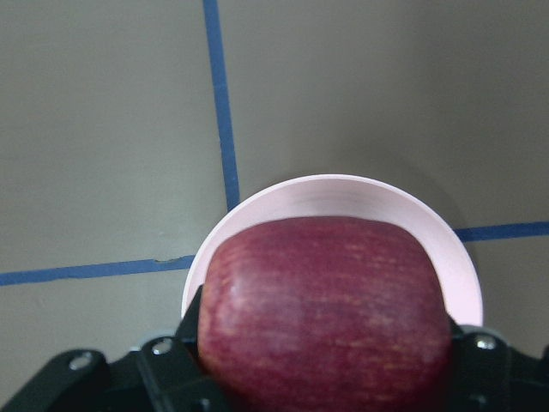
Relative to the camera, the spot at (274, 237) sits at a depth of 12.3cm.
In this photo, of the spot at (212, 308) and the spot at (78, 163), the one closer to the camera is the spot at (212, 308).
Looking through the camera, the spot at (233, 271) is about 11.8cm away.
